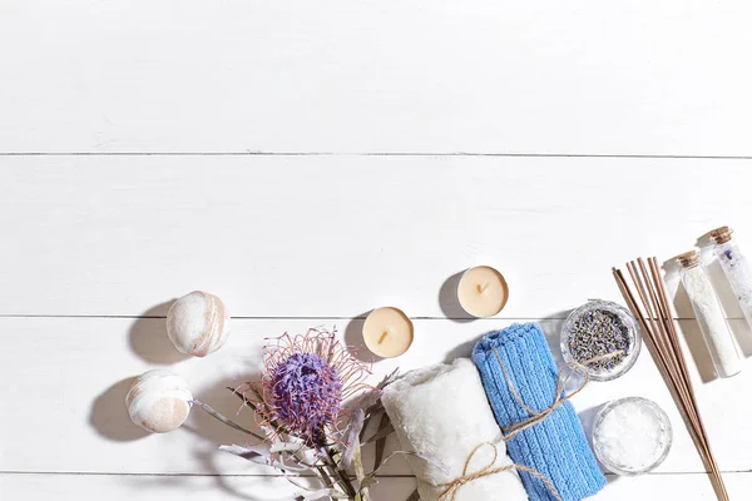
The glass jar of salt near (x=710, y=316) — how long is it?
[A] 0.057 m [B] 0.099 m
B
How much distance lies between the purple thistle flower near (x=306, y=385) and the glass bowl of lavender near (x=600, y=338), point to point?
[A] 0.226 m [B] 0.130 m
A
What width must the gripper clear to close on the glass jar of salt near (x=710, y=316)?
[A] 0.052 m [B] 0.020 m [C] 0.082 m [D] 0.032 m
B
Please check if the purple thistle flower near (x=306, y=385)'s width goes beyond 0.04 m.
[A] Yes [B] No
A
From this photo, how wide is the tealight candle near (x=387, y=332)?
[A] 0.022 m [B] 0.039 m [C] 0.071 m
B
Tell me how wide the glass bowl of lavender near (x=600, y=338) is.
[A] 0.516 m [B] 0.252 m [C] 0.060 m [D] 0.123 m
C
